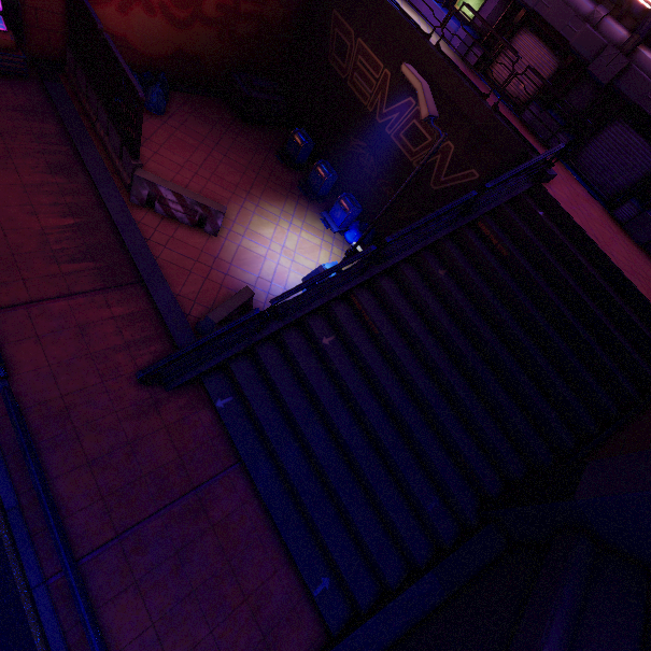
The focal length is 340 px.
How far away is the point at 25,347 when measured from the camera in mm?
6752

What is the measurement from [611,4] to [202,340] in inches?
646

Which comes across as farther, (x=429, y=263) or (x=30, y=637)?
(x=429, y=263)

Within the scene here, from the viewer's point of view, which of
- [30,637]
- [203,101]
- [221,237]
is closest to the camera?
[30,637]

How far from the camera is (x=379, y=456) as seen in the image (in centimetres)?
794

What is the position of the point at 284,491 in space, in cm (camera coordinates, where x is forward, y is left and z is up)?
(764, 90, -364)

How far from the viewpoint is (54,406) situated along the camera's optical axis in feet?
21.4

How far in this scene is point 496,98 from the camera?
1352 centimetres

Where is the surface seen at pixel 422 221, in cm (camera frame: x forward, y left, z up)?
(774, -218, 236)

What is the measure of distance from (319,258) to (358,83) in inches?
276

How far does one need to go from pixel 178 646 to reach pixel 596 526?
7.22 metres

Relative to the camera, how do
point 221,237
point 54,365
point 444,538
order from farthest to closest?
point 221,237, point 444,538, point 54,365

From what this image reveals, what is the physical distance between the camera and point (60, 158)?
30.4 feet

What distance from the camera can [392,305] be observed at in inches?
344

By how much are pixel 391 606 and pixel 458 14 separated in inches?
800

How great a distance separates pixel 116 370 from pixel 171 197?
16.7ft

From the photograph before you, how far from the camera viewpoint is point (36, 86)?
10074mm

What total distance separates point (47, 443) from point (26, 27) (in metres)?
12.0

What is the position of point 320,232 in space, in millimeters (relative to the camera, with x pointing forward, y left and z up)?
(13063, 204, 3534)

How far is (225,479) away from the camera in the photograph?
7316 millimetres

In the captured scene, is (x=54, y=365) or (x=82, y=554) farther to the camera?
(x=54, y=365)

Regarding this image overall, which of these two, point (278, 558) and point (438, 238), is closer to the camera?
point (278, 558)

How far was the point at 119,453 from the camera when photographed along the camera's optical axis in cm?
665
